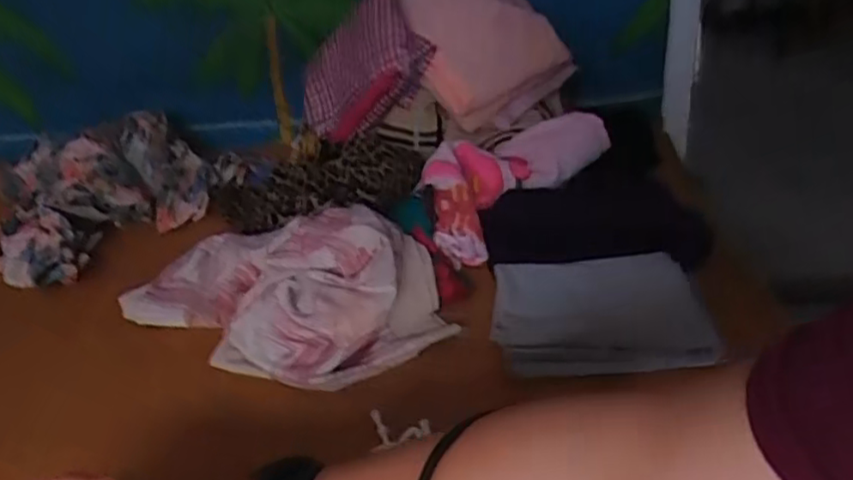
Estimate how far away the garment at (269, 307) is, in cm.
67.0
